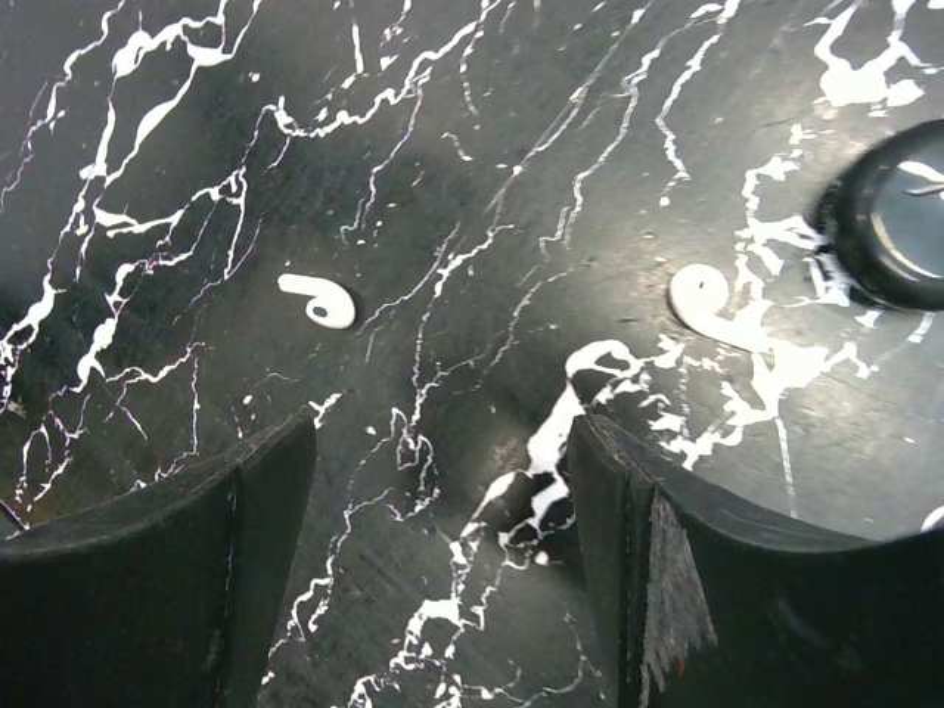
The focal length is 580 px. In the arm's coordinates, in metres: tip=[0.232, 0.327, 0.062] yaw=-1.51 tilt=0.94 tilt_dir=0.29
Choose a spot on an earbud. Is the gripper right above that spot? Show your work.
Earbud: pixel (329, 298)
Spot straight below the gripper: (484, 413)
Offset right in the picture ~ -0.052 m
Offset up in the picture ~ 0.038 m
Picture right, in the arm's axes = (cos(yaw), sin(yaw)) = (cos(-1.51), sin(-1.51)) = (0.061, -0.998)
Picture up, in the arm's axes = (-sin(yaw), cos(yaw)) = (0.998, 0.061)
Move = offset right * picture right + offset up * picture up = -0.052 * (0.061, -0.998) + 0.038 * (0.998, 0.061) = (0.035, 0.054) m
Target = tip + move = (0.232, 0.327) + (0.035, 0.054) = (0.267, 0.381) m
Distance to move = sqrt(0.035**2 + 0.054**2) = 0.064 m
Lined up (within 0.02 m)? 0.064 >= 0.02, so no
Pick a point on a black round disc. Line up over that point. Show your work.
Black round disc: pixel (887, 213)
Spot straight below the gripper: (484, 413)
Offset right in the picture ~ 0.112 m
Offset up in the picture ~ 0.055 m
Picture right, in the arm's axes = (cos(yaw), sin(yaw)) = (cos(-1.51), sin(-1.51)) = (0.061, -0.998)
Picture up, in the arm's axes = (-sin(yaw), cos(yaw)) = (0.998, 0.061)
Move = offset right * picture right + offset up * picture up = 0.112 * (0.061, -0.998) + 0.055 * (0.998, 0.061) = (0.062, -0.108) m
Target = tip + move = (0.232, 0.327) + (0.062, -0.108) = (0.294, 0.219) m
Distance to move = sqrt(0.062**2 + (-0.108)**2) = 0.125 m
Lined up before moving (within 0.02 m)? 0.125 >= 0.02, so no
